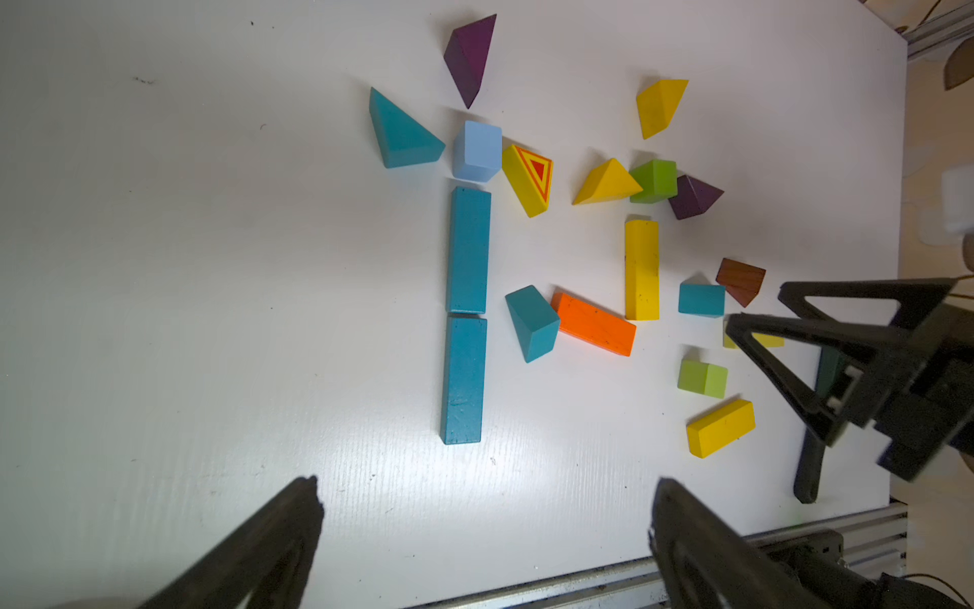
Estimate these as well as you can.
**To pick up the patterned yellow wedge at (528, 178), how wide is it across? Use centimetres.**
3.6 cm

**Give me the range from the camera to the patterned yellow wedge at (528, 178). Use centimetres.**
26.6 cm

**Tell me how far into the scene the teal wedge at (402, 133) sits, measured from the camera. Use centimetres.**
22.7 cm

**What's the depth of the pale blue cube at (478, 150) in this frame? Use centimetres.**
24.7 cm

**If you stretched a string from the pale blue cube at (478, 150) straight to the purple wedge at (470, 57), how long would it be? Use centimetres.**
6.4 cm

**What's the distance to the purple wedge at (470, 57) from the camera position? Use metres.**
0.246 m

